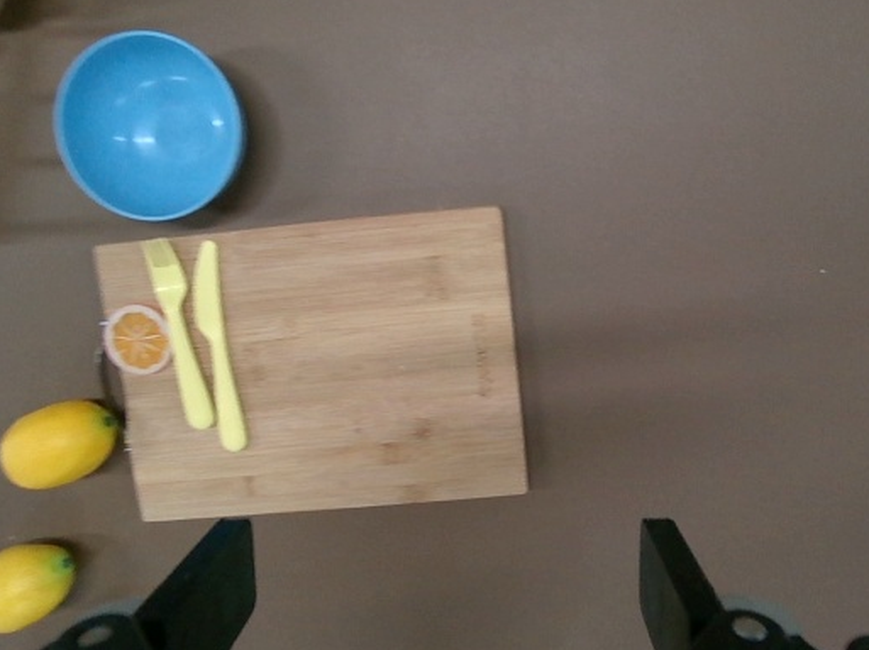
Prompt: Tell me how far into the scene the orange at pixel (136, 329) sits, measured from the camera. Give it in centimeters.
Response: That's 53.0 cm.

Prompt: Would the orange at pixel (136, 329) go between two walls 8.2 cm apart? Answer yes or no.
Response: Yes

